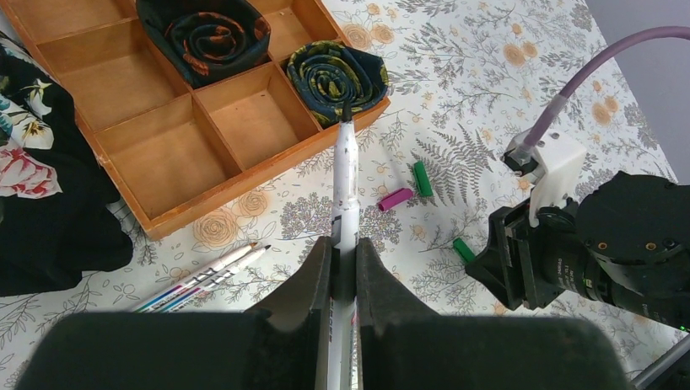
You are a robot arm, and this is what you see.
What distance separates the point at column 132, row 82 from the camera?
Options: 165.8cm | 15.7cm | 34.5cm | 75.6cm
34.5cm
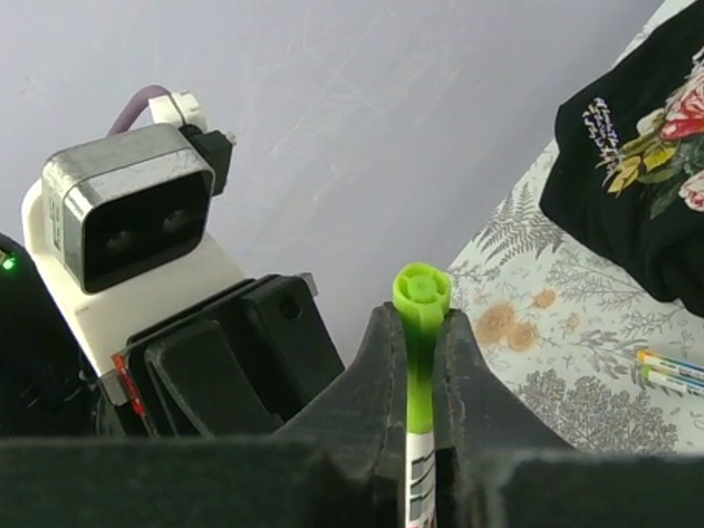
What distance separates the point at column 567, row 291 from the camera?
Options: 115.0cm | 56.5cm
56.5cm
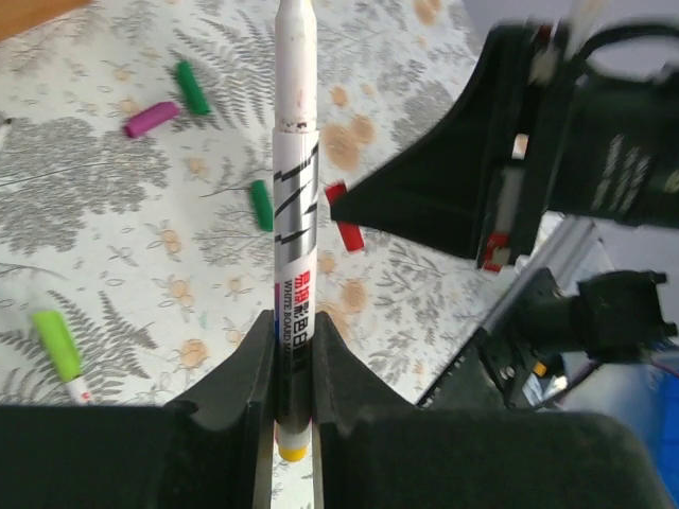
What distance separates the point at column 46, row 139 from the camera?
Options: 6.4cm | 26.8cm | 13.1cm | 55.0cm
26.8cm
